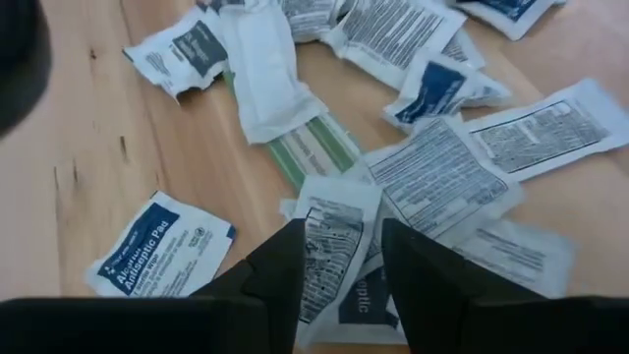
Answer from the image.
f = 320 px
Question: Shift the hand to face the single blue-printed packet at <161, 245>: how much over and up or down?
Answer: Left 3 in, then down 1 in.

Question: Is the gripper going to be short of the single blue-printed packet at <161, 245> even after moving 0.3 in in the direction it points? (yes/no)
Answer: Yes.

